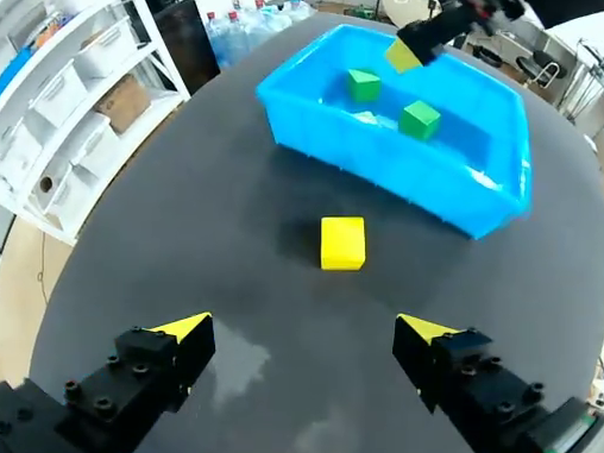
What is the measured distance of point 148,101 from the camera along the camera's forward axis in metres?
1.20

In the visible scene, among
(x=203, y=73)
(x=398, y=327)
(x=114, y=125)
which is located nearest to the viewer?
(x=398, y=327)

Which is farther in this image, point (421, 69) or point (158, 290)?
point (421, 69)

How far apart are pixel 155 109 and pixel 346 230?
1559mm

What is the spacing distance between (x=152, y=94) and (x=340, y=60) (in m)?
1.60

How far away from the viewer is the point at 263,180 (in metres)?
0.23

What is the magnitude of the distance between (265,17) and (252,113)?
4.549 feet

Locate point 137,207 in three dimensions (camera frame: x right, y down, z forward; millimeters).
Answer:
(-185, -21, 237)

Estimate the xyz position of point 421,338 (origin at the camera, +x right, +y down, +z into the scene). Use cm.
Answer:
(4.8, 4.5, 8.6)

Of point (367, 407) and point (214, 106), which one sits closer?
point (367, 407)

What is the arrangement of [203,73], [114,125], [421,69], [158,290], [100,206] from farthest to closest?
[203,73], [114,125], [100,206], [421,69], [158,290]

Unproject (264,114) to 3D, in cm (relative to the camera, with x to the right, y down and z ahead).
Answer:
(-4.4, -13.1, 27.0)

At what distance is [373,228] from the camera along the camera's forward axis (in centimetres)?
20.3

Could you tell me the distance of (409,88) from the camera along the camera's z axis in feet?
0.84

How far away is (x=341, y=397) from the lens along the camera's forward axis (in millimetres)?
153

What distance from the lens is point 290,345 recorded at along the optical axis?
173mm

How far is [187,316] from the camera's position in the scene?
18.7cm

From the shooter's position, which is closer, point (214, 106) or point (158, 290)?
point (158, 290)

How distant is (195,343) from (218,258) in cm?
11.8

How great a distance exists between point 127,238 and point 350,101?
0.29 metres

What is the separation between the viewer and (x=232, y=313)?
186mm

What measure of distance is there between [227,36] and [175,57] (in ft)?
1.18

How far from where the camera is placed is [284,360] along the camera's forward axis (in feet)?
0.55
